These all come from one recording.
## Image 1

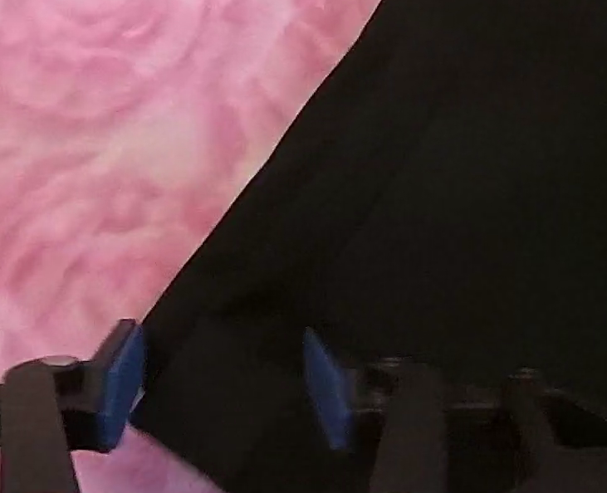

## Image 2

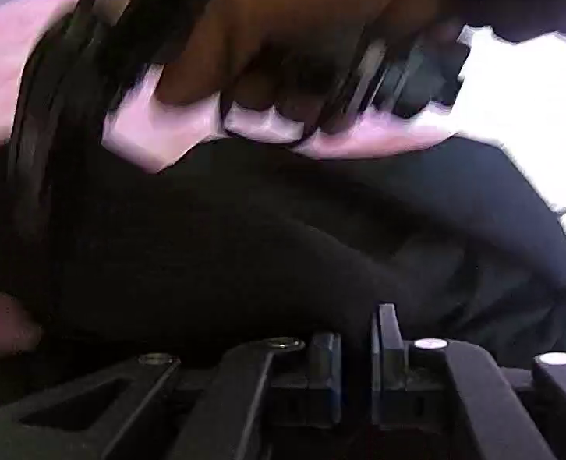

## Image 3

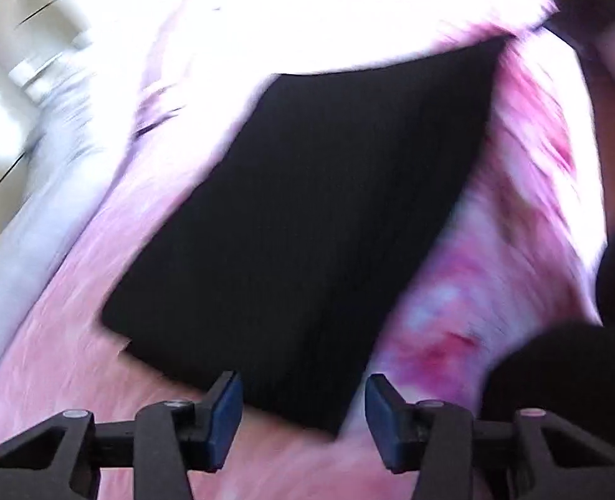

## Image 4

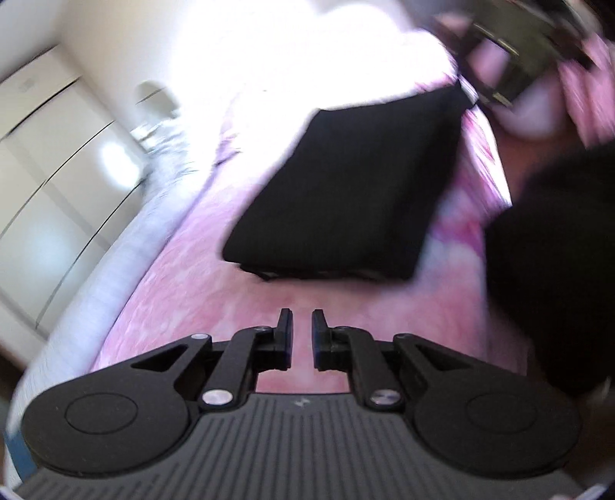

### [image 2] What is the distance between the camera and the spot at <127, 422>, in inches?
3.1 inches.

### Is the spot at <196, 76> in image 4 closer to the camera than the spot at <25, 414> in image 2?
No.

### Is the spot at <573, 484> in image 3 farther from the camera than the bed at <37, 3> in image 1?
No.

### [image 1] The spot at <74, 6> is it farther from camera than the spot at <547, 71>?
Yes.

